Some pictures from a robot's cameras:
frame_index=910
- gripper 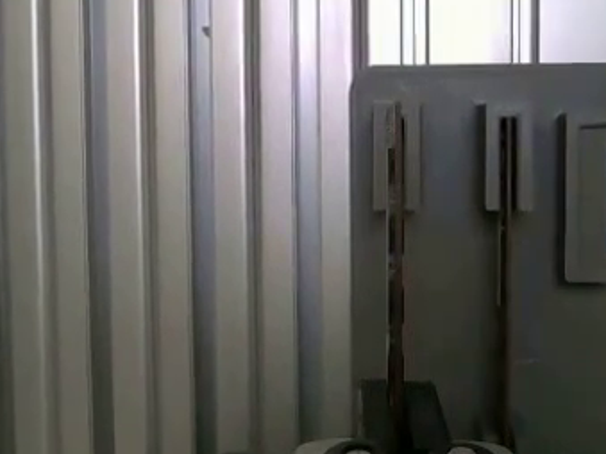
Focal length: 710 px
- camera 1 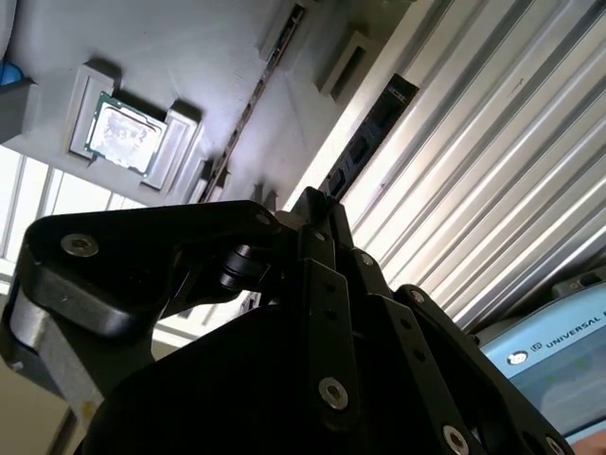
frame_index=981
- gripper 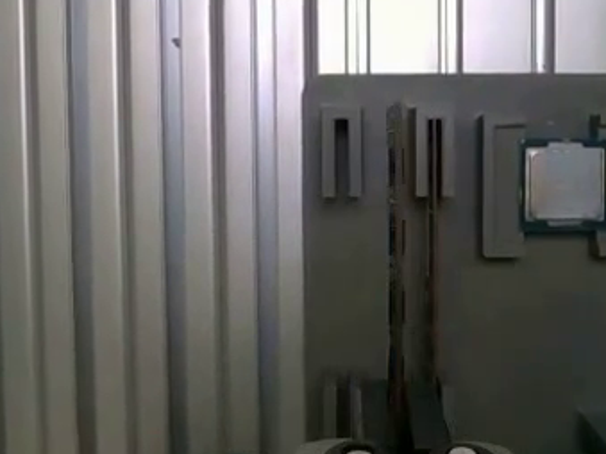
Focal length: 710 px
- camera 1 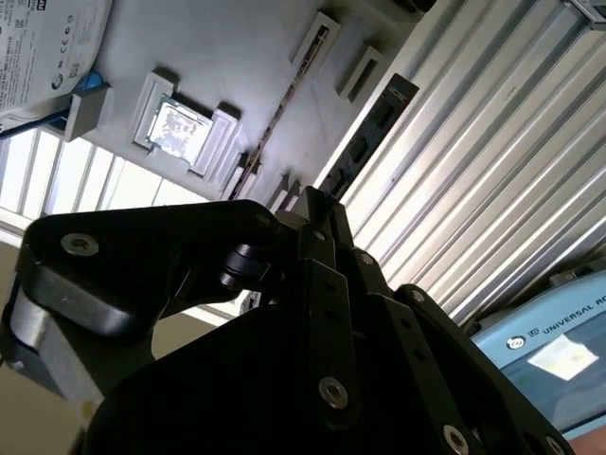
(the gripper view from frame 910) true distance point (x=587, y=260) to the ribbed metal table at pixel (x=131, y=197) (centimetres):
16.4
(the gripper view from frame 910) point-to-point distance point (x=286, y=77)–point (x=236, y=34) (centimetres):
2.4
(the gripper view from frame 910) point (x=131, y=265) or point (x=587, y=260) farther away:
point (x=131, y=265)
